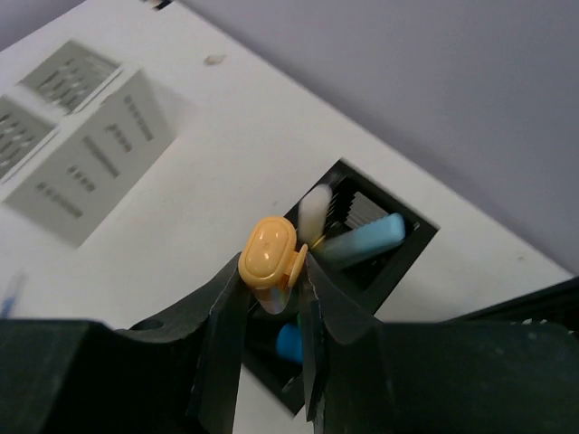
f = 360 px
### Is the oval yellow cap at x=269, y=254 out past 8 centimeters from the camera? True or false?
True

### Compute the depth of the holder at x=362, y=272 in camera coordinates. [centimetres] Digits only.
30.1

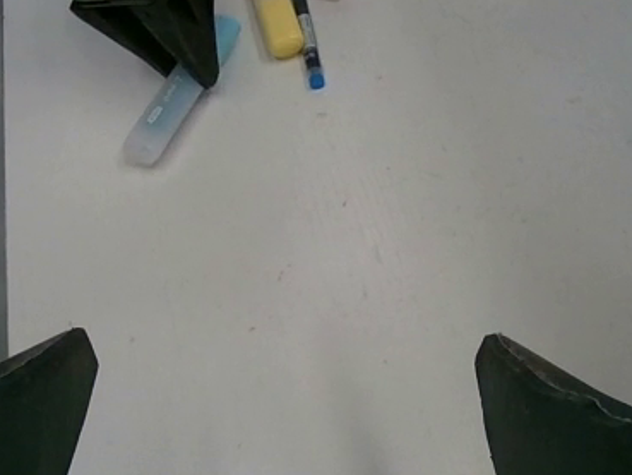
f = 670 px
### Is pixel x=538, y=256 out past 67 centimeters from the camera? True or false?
False

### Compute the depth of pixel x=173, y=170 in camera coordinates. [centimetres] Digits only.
41.1

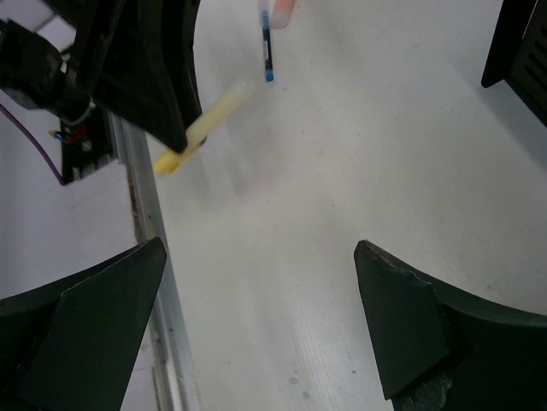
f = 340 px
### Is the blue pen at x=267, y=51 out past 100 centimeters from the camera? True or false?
False

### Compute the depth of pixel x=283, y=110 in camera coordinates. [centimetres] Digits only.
39.8

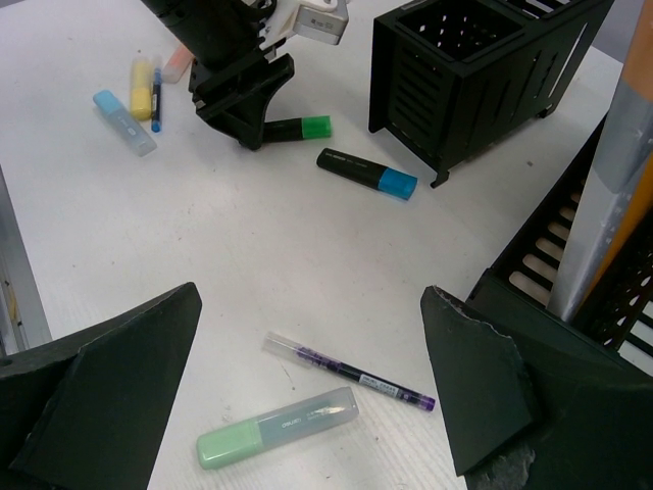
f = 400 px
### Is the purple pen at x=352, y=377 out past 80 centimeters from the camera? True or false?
False

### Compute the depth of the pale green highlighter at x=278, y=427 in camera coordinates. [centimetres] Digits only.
28.6

